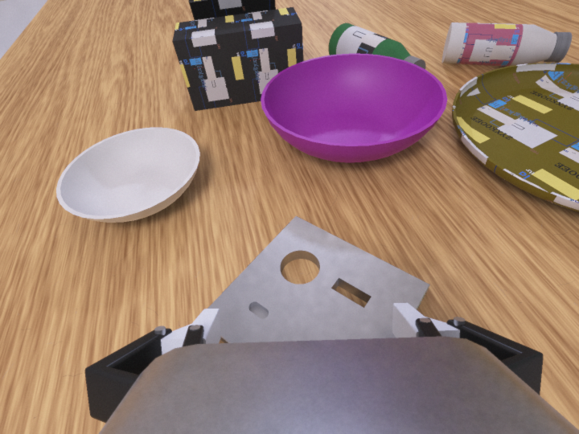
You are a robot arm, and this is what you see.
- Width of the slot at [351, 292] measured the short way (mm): 9
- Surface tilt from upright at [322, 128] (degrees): 90
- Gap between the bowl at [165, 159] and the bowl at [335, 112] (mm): 63
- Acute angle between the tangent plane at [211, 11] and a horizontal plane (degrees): 70
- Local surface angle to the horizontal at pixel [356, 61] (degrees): 73
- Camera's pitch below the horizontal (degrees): 48
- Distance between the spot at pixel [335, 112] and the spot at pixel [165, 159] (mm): 177
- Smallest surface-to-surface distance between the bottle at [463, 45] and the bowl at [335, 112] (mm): 100
